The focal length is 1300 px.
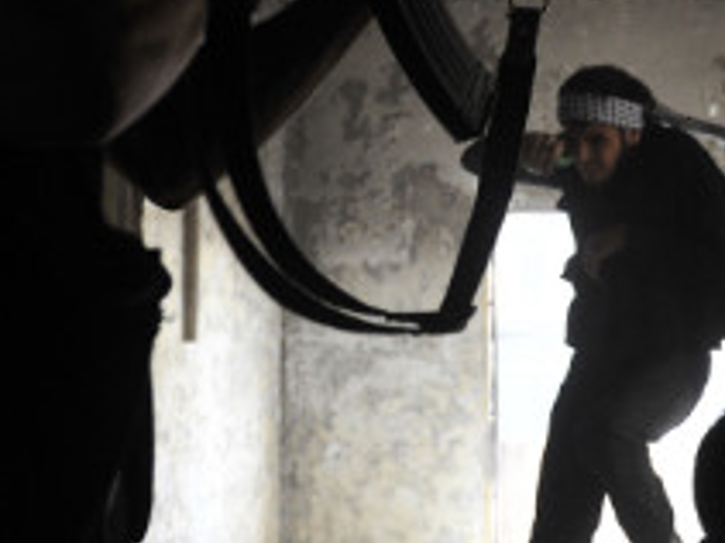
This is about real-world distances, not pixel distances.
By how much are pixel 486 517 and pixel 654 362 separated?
15.7ft

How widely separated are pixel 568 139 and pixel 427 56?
6.34ft

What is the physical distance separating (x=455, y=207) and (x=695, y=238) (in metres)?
4.96

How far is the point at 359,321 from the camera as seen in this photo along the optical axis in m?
1.47

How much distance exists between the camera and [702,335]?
11.3ft

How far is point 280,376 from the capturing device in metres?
8.38

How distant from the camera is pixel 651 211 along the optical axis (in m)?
3.45

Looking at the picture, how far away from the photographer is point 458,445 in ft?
26.6

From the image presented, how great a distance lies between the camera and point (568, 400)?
3.49m

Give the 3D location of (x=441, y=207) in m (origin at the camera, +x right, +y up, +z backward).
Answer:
(0.52, 0.40, -8.40)

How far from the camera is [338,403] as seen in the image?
27.2 ft

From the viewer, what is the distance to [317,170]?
862cm

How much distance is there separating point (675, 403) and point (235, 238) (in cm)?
224

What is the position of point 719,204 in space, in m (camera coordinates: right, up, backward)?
(0.97, 0.18, -3.47)

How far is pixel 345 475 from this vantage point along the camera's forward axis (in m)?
8.22

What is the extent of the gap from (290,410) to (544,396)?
2.37 metres

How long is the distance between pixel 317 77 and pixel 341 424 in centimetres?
691

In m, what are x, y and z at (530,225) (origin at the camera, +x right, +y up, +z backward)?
(1.18, 0.32, -9.07)
